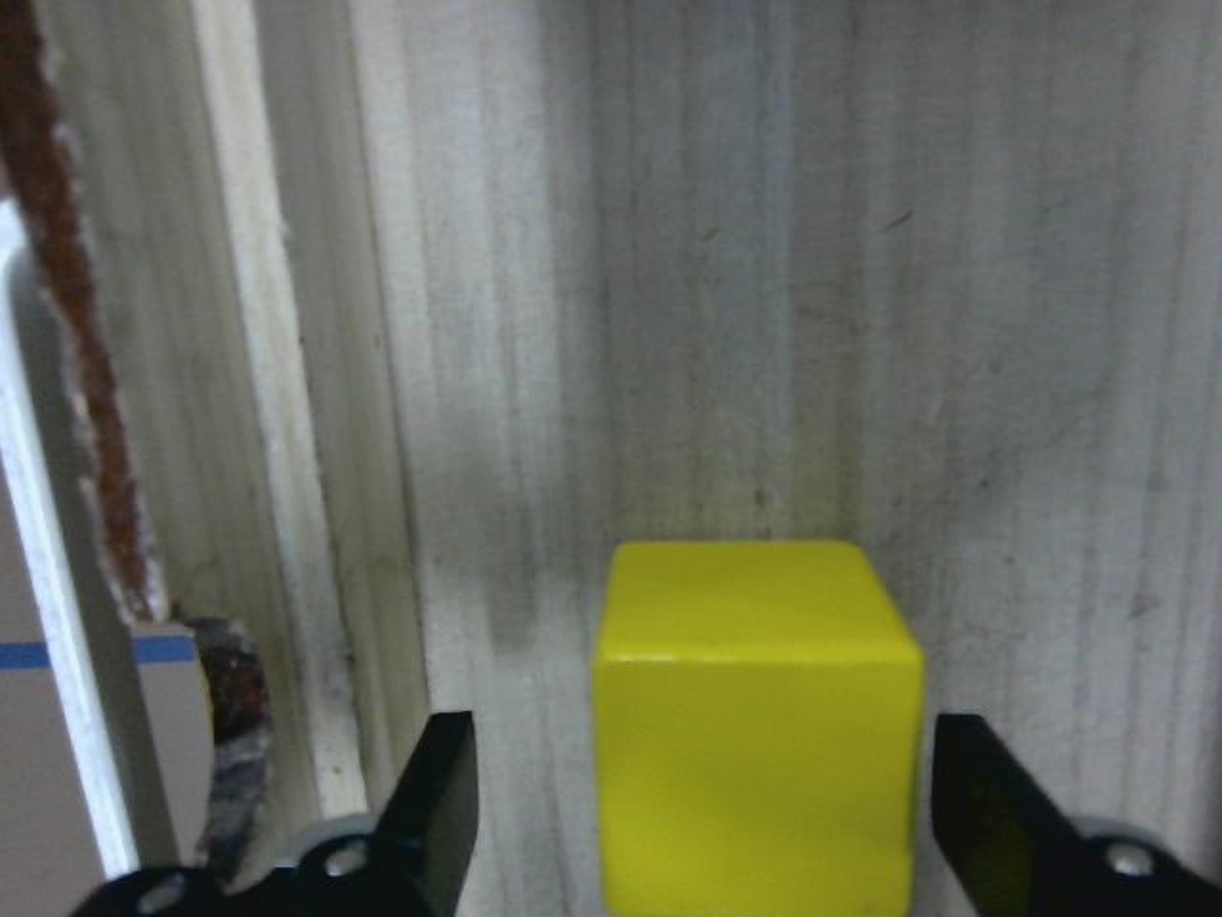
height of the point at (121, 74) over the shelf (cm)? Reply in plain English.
It's 3.1 centimeters up.
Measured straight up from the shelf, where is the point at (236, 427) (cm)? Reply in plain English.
Its height is 2.2 centimeters.
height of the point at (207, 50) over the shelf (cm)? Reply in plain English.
It's 2.0 centimeters up.
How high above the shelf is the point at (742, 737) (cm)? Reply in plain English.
Its height is 5.2 centimeters.
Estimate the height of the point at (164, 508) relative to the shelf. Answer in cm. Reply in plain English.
It's 3.1 centimeters up.
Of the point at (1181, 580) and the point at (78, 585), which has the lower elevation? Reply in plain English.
It's the point at (1181, 580).
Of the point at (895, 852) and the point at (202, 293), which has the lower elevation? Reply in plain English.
It's the point at (202, 293).
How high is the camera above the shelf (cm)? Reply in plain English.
The camera is at 17.1 centimeters.
